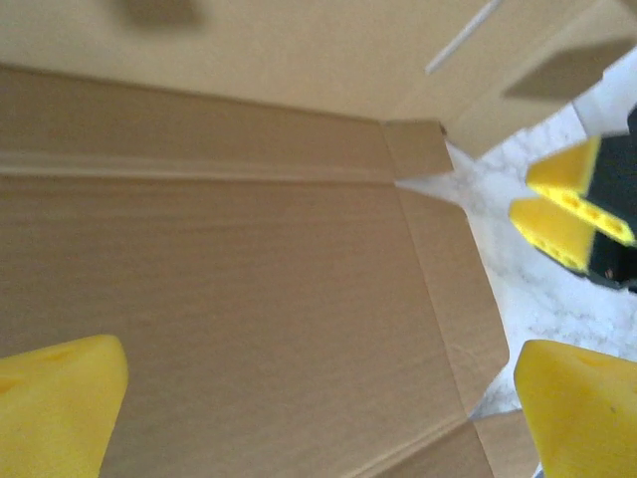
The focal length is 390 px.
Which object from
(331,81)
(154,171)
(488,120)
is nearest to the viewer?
(154,171)

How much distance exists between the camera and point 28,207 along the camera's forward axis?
0.490 ft

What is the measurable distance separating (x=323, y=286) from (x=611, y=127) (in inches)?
23.15

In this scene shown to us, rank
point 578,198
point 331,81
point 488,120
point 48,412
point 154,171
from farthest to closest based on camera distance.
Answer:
point 488,120 → point 331,81 → point 578,198 → point 154,171 → point 48,412

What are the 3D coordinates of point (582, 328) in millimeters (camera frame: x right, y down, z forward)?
(246, 84, 357)

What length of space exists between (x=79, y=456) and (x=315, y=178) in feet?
0.600

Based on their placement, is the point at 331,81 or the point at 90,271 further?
the point at 331,81

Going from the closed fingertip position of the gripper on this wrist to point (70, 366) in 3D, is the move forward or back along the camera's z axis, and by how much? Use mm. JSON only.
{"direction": "back", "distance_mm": 20}

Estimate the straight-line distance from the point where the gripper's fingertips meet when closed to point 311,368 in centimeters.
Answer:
10.3

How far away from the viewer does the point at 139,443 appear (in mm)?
144

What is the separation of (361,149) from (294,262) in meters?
0.104

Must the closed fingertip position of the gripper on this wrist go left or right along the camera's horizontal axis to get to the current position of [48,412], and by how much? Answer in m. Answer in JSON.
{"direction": "left", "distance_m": 0.049}

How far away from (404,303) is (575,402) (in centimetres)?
16.8

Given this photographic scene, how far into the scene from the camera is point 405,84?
0.254 meters

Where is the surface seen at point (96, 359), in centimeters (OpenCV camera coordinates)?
(-4.8, 2.6, 8.3)

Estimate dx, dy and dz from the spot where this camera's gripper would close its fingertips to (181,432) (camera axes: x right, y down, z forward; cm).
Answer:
(-5.4, 4.7, 5.7)

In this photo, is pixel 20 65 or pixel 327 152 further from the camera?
pixel 327 152

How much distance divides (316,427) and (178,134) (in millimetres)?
158

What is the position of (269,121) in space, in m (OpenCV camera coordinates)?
(-0.028, -0.068, 0.231)

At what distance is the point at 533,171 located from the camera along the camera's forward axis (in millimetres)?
227

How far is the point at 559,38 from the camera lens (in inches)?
9.40

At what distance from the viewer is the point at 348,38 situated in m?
0.203

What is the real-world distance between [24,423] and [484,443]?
0.828 feet

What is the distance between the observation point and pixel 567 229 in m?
0.265

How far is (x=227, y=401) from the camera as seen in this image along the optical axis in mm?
166

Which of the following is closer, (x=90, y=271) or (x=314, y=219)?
(x=90, y=271)

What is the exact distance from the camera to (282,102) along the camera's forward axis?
23.8 cm
